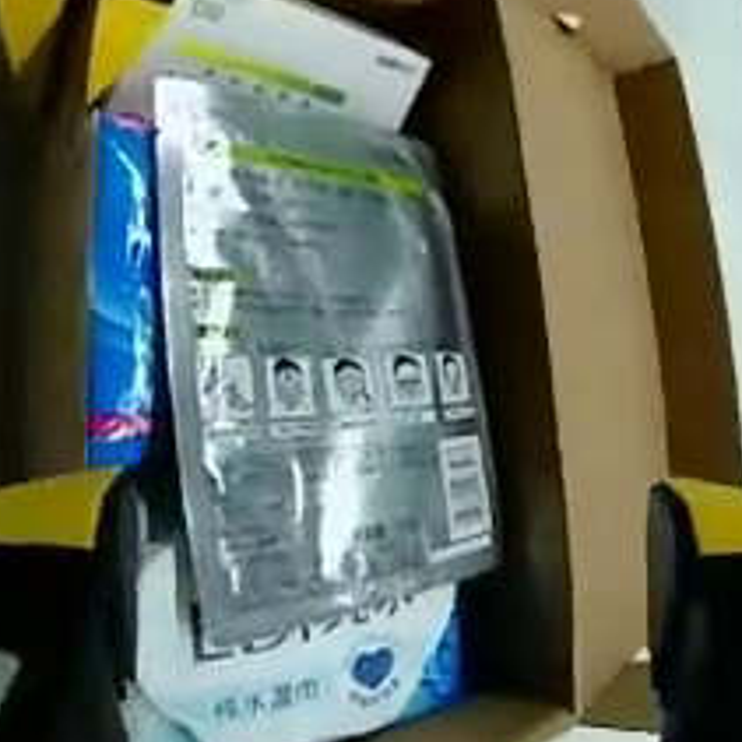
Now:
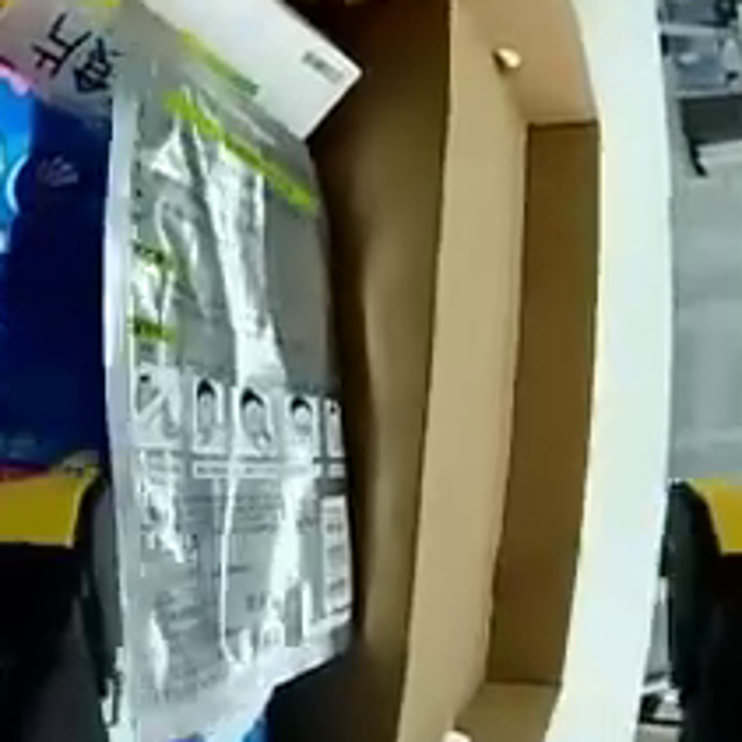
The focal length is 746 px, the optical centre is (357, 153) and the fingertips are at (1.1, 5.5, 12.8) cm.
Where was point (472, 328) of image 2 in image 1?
[582, 268]
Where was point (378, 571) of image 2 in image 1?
[528, 493]
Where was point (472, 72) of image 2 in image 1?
[533, 41]
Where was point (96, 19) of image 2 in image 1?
[197, 66]
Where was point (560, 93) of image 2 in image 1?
[629, 41]
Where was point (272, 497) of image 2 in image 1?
[376, 445]
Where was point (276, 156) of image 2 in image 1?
[364, 152]
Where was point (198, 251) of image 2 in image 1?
[267, 257]
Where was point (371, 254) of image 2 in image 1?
[479, 217]
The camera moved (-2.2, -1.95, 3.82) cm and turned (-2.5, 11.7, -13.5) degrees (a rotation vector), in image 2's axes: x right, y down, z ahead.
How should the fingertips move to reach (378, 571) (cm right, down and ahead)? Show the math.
In image 1: (528, 493)
Lens distortion: too large to triangulate
Depth by eye: about 20.1 cm
Right of the camera: about 0.6 cm
Down from the camera: about 12.7 cm
From the fingertips = (right, down, depth) - fingertips = (0.6, 12.7, 20.1) - (1.1, 5.5, 12.8) = (-0.5, 7.2, 7.3) cm
Between the fingers? no
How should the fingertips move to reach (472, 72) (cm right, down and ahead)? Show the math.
In image 1: (533, 41)
Lens distortion: small
Without the rotation = (533, 41) rotated by (2.5, -11.7, 13.5) degrees = (404, 37)
Shift in x = 404 - 472 = -68 px
Pixels from centre = 404 - 357 = 47 px
Depth = (focal length * move right - pixels from centre * move ahead) / shift = (746 * (-2.2) - 47 * 3.82) / (-68) = (-1641.2 - 179.54) / (-68) = -1820.74 / (-68) = 26.8 cm
Right of the camera = (x - centre x) * depth / focal length = (472 - 357) * 26.8 / 746 = 4.1 cm
Down from the camera = (y - centre y) * depth / focal length = (72 - 153) * 26.8 / 746 = -2.9 cm
From the fingertips = (right, down, depth) - fingertips = (4.1, -2.9, 26.8) - (1.1, 5.5, 12.8) = (3.0, -8.4, 14.0) cm
Between the fingers? no
